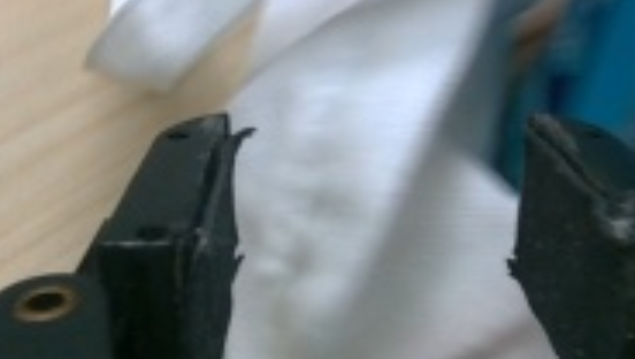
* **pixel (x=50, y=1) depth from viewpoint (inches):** 10.5
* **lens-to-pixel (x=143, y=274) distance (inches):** 2.9
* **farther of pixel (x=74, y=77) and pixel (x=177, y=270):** pixel (x=74, y=77)
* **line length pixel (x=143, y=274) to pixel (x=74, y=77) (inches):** 7.6
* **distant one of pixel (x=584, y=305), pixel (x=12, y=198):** pixel (x=12, y=198)
